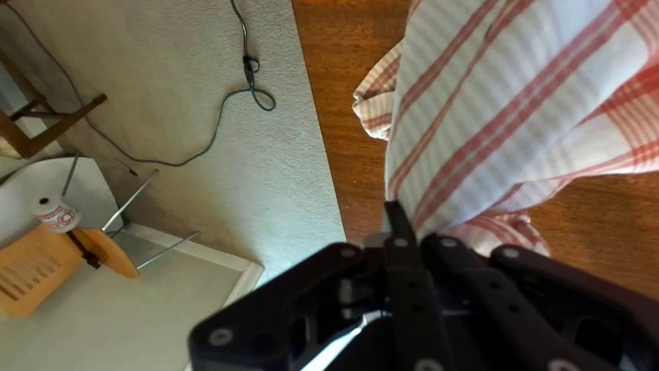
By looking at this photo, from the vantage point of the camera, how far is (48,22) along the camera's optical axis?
5.092ft

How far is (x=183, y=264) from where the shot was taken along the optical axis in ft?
8.301

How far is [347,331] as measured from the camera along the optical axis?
12.0 centimetres

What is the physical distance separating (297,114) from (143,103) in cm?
78.1

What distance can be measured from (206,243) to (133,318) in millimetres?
602

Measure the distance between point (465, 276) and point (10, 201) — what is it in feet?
8.428

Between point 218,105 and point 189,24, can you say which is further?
point 218,105

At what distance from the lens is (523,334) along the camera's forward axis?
0.078 m

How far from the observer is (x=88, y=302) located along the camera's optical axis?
7.799 feet

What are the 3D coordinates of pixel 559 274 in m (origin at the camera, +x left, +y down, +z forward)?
(-0.065, 0.025, 0.108)

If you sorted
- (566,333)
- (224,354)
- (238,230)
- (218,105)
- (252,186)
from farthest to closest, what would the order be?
(238,230), (252,186), (218,105), (566,333), (224,354)

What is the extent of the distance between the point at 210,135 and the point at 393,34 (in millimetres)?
1501

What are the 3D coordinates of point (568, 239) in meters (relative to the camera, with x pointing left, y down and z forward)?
(-0.226, 0.051, 0.361)

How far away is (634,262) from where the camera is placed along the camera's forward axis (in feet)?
1.157

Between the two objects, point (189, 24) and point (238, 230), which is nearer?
point (189, 24)

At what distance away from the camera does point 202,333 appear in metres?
0.086

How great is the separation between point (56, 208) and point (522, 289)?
2.472m

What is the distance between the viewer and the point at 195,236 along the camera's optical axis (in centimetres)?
249.7

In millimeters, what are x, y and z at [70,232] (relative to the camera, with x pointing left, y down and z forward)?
(1556, 269, 2242)

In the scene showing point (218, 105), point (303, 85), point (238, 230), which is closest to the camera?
point (303, 85)

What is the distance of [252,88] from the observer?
1.364 meters

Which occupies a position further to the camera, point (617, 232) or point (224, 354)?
point (617, 232)

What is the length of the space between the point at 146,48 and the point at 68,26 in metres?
0.381
